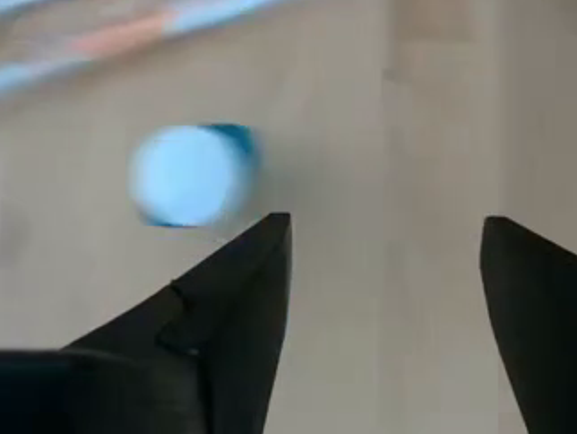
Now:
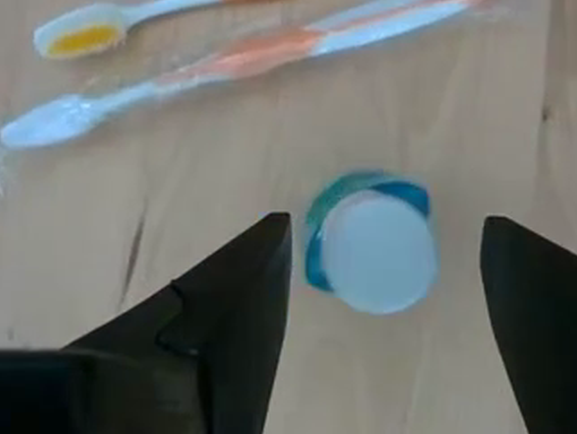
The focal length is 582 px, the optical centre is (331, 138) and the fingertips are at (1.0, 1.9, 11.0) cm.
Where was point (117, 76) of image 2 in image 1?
out of view
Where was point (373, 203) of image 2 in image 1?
[184, 135]
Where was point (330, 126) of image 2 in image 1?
[191, 99]
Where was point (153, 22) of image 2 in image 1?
[13, 12]
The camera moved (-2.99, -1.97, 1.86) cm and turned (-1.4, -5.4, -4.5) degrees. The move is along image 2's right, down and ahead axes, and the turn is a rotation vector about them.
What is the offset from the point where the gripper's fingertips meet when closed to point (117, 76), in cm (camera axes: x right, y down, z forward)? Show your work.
Match in image 1: out of view, so can't triangulate
Depth by eye ≈ 20.1 cm
Right of the camera = (x - centre x) * depth / focal length = (117 - 331) * 20.1 / 582 = -7.4 cm
Down from the camera = (y - centre y) * depth / focal length = (76 - 138) * 20.1 / 582 = -2.1 cm
Offset = (right, down, depth) - fingertips = (-7.4, -2.1, 20.1) - (1.0, 1.9, 11.0) = (-8.4, -4.0, 9.1) cm
Would the fingertips close on that exact spot? no
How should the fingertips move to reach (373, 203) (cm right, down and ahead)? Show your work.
Match in image 1: (184, 135)
Lens distortion: small
With the camera's turn undone = (184, 135) rotated by (1.4, 5.4, 4.5) degrees = (242, 112)
Parallax in x = 242 - 373 = -131 px
Pixels from centre = 242 - 331 = -89 px
Depth = (focal length * move right - pixels from centre * move ahead) / parallax = (582 * (-2.99) - (-89) * 1.86) / (-131) = (-1740.18 - (-165.54)) / (-131) = -1574.64 / (-131) = 12.0 cm
Right of the camera = (x - centre x) * depth / focal length = (373 - 331) * 12.0 / 582 = 0.9 cm
Down from the camera = (y - centre y) * depth / focal length = (203 - 138) * 12.0 / 582 = 1.3 cm
Offset = (right, down, depth) - fingertips = (0.9, 1.3, 12.0) - (1.0, 1.9, 11.0) = (-0.1, -0.6, 1.0) cm
Would the fingertips close on that exact spot? maybe
